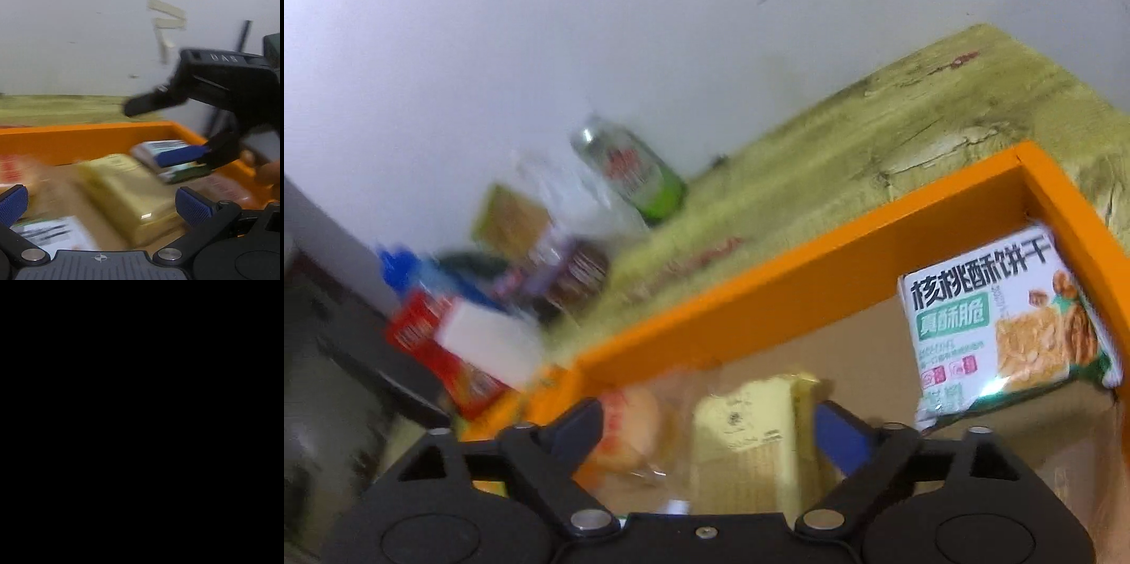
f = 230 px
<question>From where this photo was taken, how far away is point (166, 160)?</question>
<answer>264mm from the camera.</answer>
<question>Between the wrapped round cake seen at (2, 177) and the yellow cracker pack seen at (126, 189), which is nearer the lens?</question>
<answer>The wrapped round cake is closer.</answer>
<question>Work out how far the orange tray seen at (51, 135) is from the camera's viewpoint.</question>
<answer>About 277mm from the camera.</answer>
